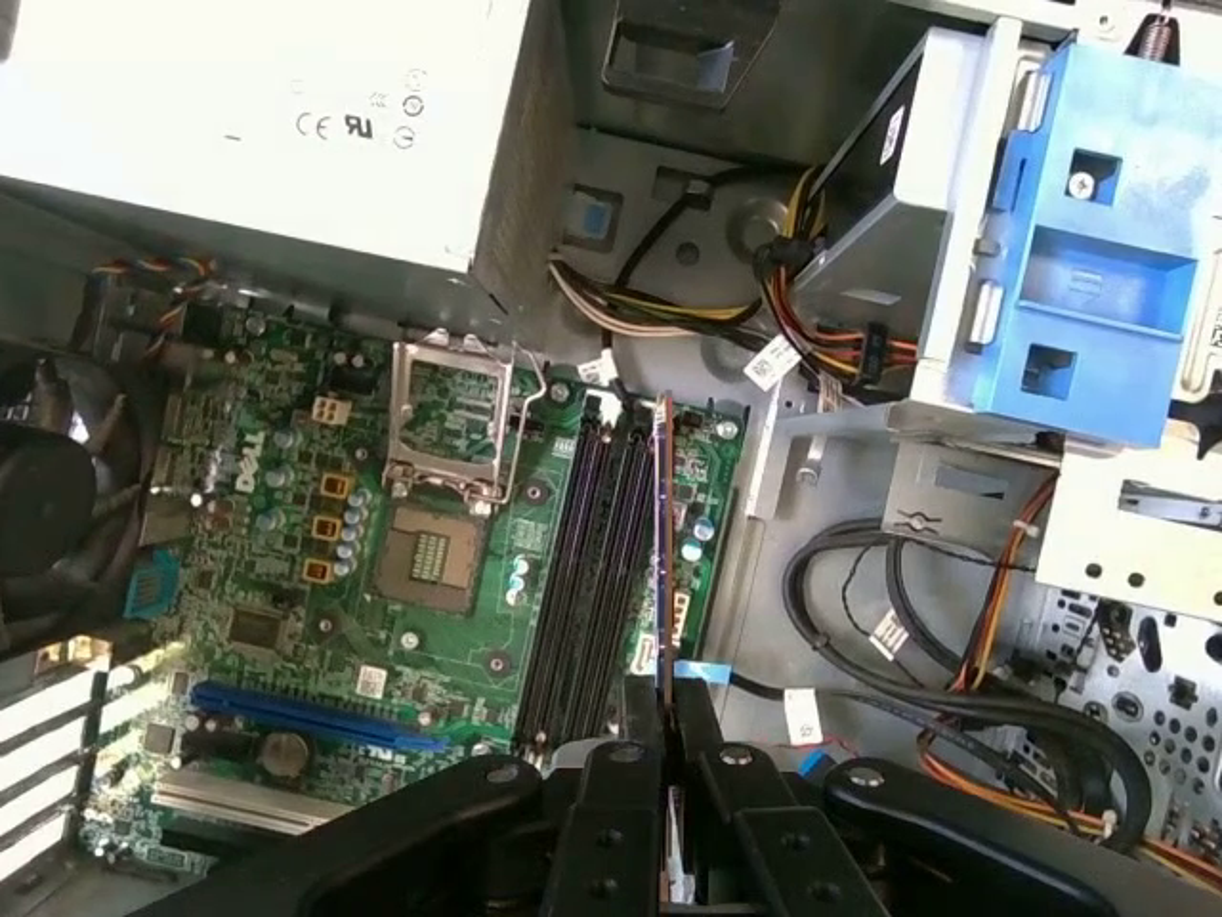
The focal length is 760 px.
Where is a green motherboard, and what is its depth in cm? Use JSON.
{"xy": [350, 593], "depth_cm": 32.1}
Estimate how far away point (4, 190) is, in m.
0.189
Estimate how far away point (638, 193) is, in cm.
32.5
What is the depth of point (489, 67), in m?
0.173
